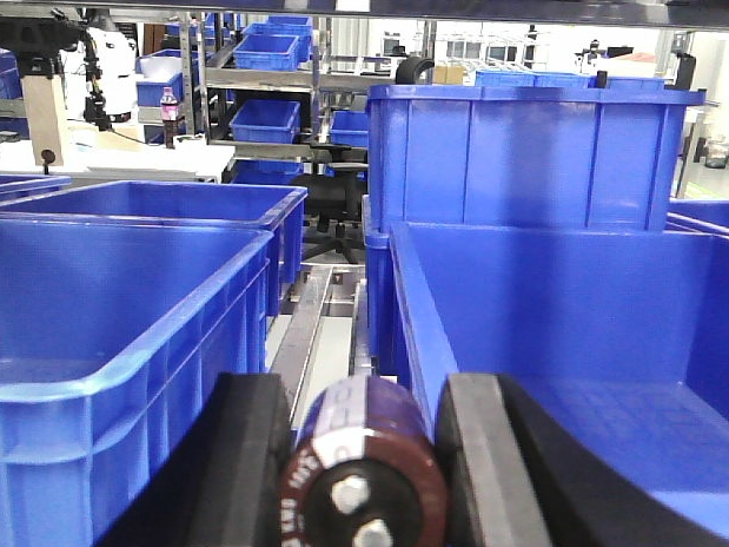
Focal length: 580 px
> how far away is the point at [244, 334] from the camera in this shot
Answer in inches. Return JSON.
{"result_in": 20.9}
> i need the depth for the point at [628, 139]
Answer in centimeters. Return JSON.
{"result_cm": 62.6}
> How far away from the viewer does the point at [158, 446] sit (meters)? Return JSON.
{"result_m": 0.319}
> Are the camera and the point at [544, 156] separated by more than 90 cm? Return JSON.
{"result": false}
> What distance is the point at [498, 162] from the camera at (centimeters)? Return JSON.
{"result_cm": 63.4}
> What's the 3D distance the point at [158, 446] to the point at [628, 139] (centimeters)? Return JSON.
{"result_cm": 55.4}
